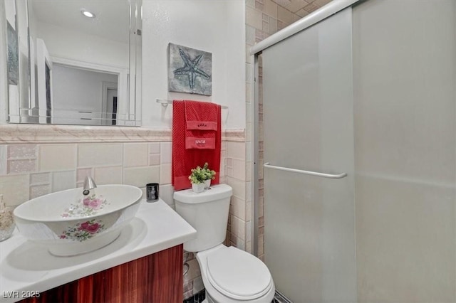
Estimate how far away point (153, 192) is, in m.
1.25
